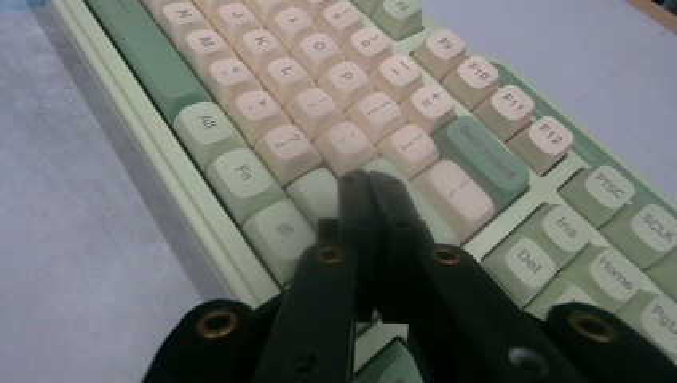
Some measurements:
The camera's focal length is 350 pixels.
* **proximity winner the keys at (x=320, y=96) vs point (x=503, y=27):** keys at (x=320, y=96)
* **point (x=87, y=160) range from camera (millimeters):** 133
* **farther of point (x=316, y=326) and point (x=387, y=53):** point (x=387, y=53)
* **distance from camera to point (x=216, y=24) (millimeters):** 145
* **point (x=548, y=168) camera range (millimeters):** 135
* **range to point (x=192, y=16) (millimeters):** 140
